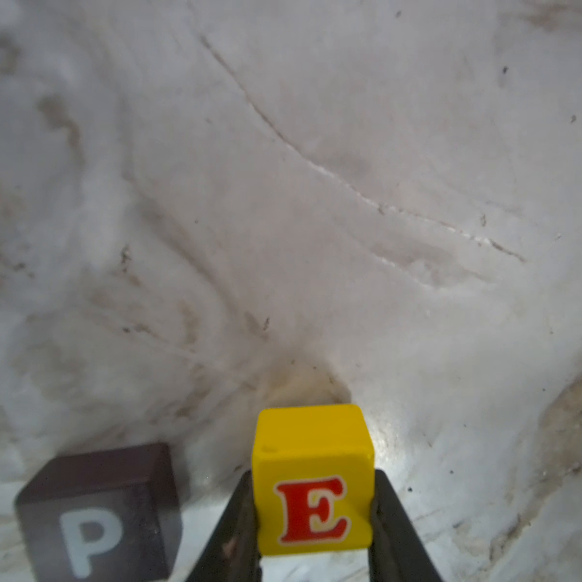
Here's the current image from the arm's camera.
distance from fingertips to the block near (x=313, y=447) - 3 cm
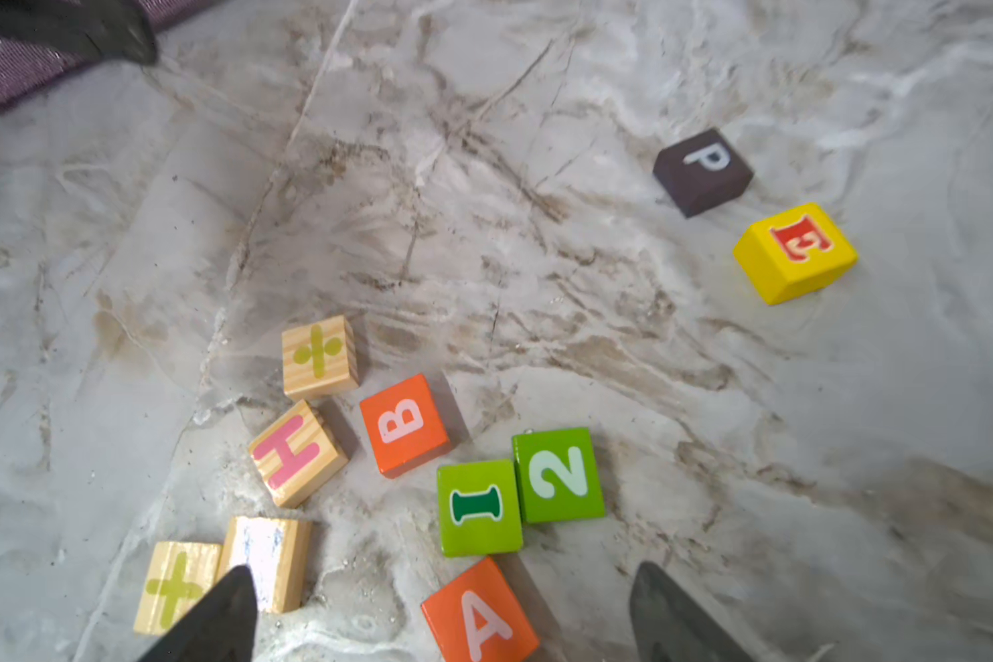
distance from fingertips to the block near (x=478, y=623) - 7 cm
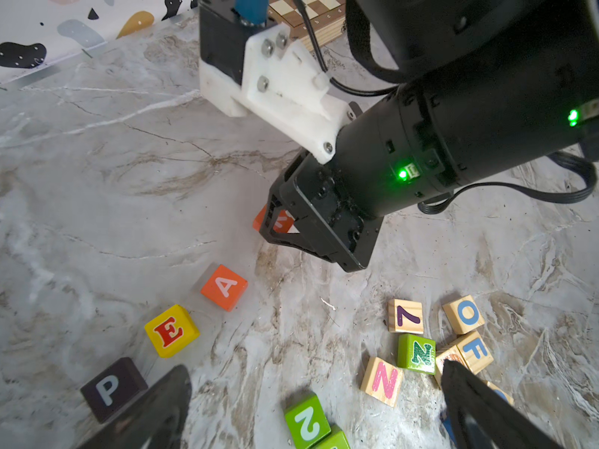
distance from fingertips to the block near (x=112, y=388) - 19 cm
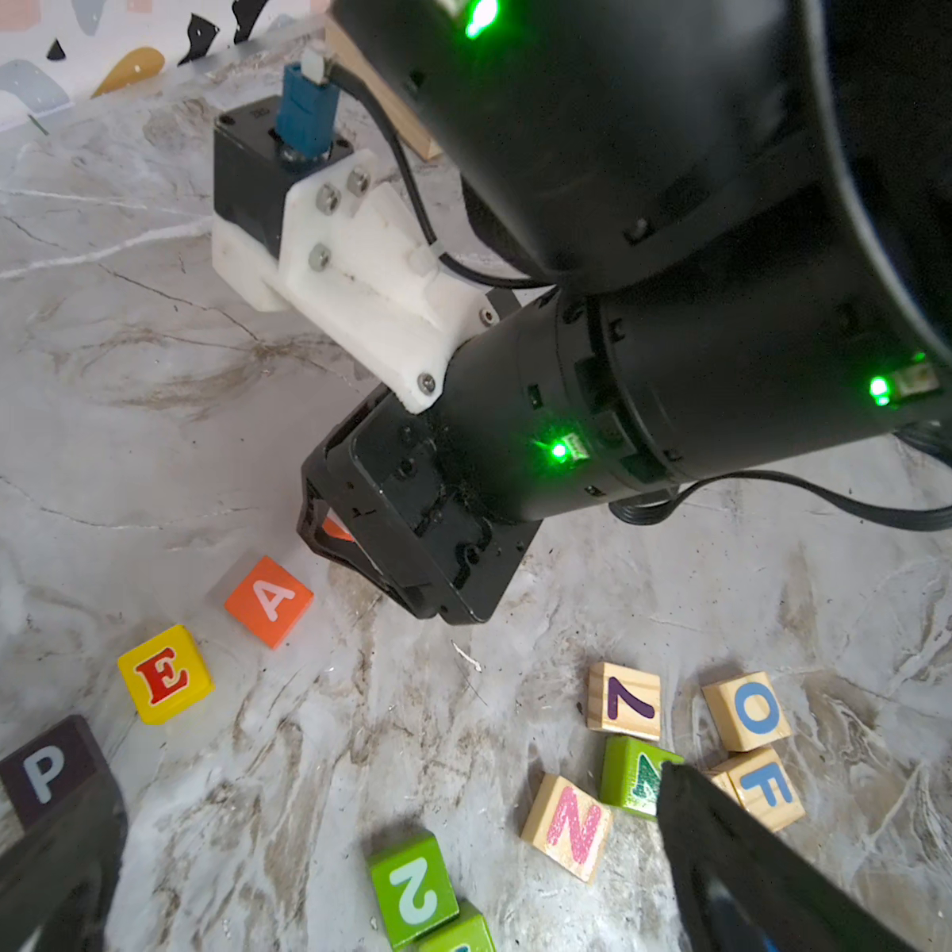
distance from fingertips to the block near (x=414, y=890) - 15 cm
